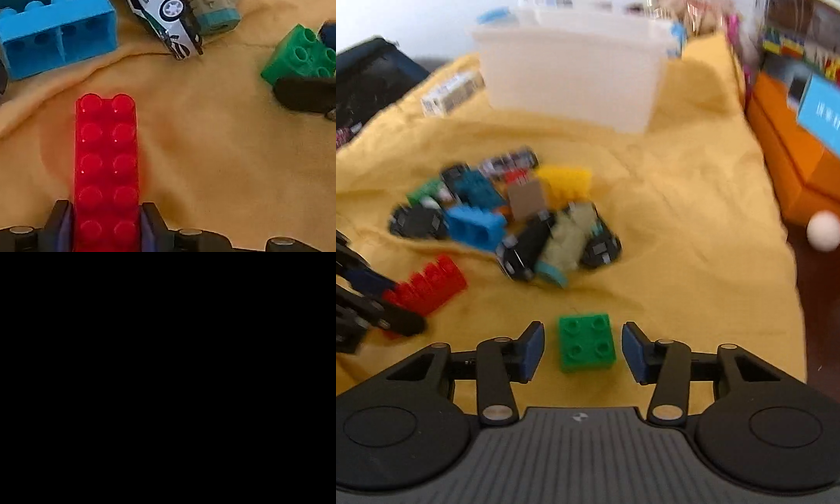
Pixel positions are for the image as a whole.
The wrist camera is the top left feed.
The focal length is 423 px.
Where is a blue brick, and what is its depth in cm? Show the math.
Position in the image: (57, 33)
Endpoints: (0, 47), (116, 14)
Apparent span = √((116 − 0)² + (47 − 14)²) = 121 px
True span ≈ 5.1 cm
Depth = focal length × true span ÷ apparent span = 423 × 5.1 ÷ 121 = 17.8 cm
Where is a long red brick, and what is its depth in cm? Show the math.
Position in the image: (106, 151)
Endpoints: (73, 189), (139, 189)
Apparent span = 139 − 73 = 66 px
True span ≈ 2.3 cm
Depth = focal length × true span ÷ apparent span = 423 × 2.3 ÷ 66 = 14.7 cm
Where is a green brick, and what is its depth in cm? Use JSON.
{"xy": [297, 52], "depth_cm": 19.1}
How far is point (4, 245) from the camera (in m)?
0.094
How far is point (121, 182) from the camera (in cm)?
14.7
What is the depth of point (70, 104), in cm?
17.9
